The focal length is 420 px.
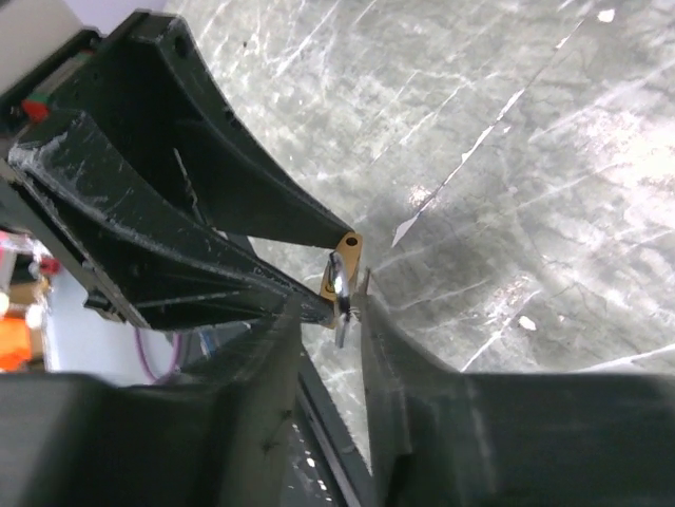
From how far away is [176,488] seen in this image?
50 mm

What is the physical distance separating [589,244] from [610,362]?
0.165 ft

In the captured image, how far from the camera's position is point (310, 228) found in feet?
0.640

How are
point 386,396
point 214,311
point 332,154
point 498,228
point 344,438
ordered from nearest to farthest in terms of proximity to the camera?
point 386,396
point 214,311
point 498,228
point 344,438
point 332,154

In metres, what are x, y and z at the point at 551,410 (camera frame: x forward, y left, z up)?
(0.032, -0.016, -0.012)

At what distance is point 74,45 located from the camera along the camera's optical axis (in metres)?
0.133

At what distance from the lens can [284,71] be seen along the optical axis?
34.7cm

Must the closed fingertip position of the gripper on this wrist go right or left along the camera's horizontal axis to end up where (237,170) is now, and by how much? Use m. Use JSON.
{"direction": "left", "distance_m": 0.040}

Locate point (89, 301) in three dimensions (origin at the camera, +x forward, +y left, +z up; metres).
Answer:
(0.172, 0.107, -0.021)

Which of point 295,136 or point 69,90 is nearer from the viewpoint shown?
point 69,90

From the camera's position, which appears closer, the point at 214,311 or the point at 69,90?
the point at 69,90

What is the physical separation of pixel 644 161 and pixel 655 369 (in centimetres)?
8.4

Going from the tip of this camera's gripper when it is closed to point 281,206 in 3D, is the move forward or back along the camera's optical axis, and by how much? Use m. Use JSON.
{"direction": "forward", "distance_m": 0.039}

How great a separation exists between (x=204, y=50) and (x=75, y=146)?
1.309ft

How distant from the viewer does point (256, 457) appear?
0.077m

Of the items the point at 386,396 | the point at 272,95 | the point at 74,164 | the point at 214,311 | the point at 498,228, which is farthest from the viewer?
the point at 272,95

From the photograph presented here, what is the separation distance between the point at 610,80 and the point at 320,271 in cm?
19.8

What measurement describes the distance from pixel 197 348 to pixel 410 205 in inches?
10.14

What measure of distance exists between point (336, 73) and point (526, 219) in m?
0.179

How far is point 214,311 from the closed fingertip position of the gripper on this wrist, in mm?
64

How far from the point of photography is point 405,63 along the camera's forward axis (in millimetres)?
258

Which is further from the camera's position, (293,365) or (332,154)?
(332,154)

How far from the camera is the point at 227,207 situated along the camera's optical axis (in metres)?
0.197

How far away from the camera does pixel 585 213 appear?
182 millimetres

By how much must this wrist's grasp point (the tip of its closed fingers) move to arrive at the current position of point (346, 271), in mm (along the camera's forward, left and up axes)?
(36, -6, 9)

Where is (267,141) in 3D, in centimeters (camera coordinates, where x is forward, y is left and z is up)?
(35.4, 6.7, 9.4)

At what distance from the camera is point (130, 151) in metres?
0.151
